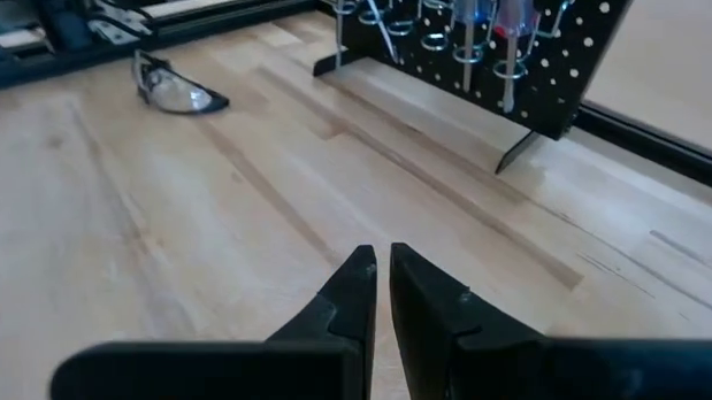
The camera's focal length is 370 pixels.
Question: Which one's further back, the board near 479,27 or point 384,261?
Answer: the board near 479,27

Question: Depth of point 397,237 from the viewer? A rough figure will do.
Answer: about 29 cm

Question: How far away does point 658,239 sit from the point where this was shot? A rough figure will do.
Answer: about 30 cm

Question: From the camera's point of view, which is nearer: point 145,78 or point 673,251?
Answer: point 673,251

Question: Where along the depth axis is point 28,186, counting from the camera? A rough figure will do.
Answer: about 32 cm

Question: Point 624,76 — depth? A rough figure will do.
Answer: about 49 cm

